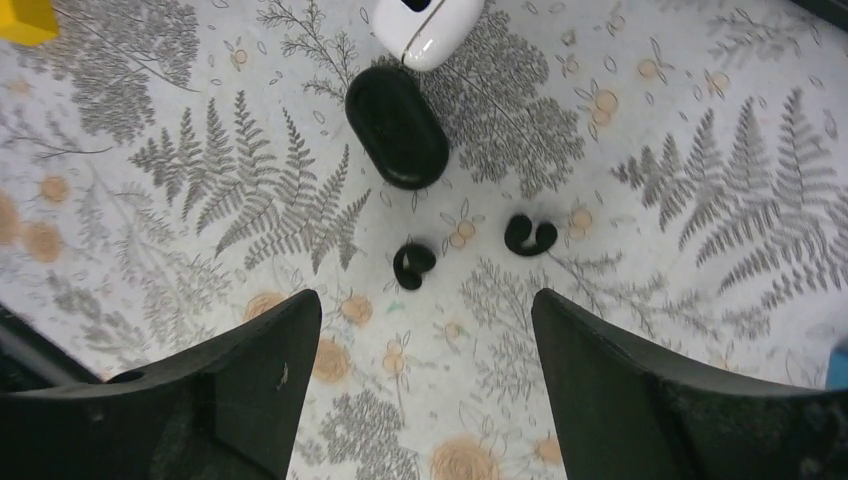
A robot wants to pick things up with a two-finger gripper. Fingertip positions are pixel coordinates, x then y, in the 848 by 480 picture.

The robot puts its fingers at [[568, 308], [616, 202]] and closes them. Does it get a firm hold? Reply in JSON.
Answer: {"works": false, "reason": "misses"}

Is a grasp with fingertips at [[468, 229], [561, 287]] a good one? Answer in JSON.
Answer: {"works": false, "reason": "slips"}

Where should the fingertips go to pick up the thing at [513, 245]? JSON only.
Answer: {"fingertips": [[517, 275], [541, 198]]}

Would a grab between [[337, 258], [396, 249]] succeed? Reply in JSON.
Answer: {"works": false, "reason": "slips"}

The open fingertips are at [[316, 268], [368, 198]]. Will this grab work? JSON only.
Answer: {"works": false, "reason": "misses"}

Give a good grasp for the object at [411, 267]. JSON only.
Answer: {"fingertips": [[374, 264], [455, 270]]}

